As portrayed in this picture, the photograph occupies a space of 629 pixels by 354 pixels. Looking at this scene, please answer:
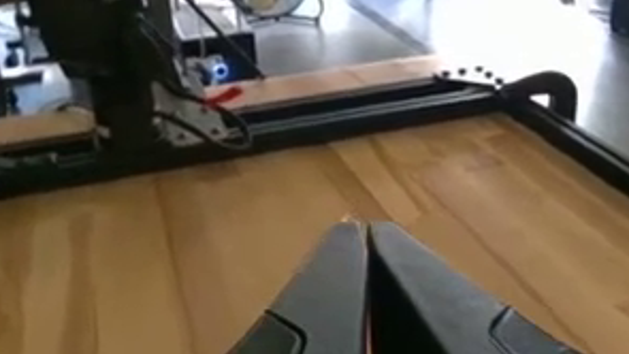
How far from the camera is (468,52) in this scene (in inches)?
131.53

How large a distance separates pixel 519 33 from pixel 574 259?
3.329m

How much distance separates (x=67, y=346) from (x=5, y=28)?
8.432 feet

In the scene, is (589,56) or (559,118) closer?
(559,118)

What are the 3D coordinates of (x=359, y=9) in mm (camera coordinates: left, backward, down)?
(-261, -4041, -983)

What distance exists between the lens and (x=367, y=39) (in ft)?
11.644

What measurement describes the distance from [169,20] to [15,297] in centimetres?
112.5

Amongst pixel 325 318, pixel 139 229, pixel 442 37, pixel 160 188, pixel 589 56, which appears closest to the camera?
pixel 325 318

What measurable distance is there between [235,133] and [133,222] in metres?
0.134

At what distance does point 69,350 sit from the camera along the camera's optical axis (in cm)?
42.1

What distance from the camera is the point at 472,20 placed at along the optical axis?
3.804 meters

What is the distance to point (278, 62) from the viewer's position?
129.32 inches

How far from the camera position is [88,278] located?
1.594 ft

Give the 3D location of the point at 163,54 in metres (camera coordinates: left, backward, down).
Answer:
(0.128, -0.583, -0.104)

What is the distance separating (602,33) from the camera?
3.537 meters

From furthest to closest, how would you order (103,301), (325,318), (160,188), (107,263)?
(160,188) > (107,263) > (103,301) > (325,318)

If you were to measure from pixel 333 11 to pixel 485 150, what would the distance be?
11.537 feet

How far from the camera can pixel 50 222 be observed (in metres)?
0.551

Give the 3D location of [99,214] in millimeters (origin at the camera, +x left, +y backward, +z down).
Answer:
(174, -562, 29)

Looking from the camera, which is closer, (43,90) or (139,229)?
(139,229)

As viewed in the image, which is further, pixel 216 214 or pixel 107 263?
pixel 216 214

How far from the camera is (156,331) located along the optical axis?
434 mm

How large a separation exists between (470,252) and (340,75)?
0.333m
